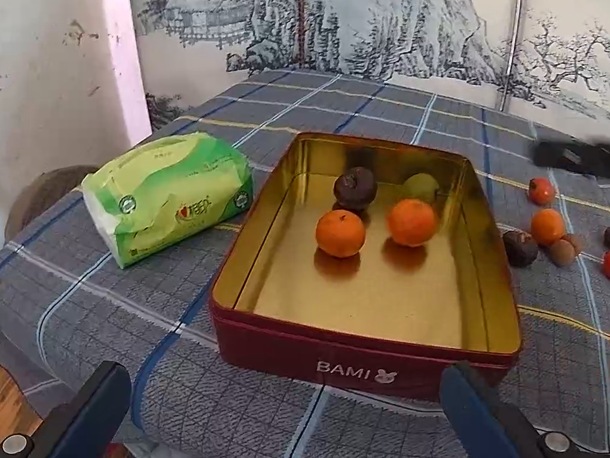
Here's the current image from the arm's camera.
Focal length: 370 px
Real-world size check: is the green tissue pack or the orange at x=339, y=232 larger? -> the green tissue pack
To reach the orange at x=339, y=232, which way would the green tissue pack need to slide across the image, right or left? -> right
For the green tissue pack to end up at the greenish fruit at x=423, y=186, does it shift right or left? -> right
